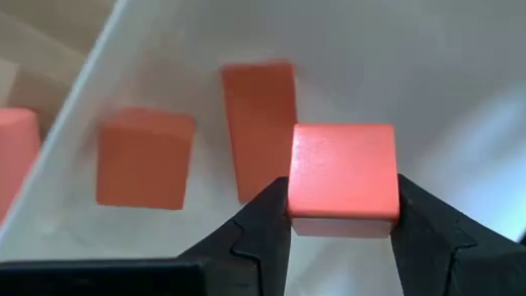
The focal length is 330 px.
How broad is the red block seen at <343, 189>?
1.1 inches
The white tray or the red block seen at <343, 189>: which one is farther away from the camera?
the white tray
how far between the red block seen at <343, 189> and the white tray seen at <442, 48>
4.9 inches
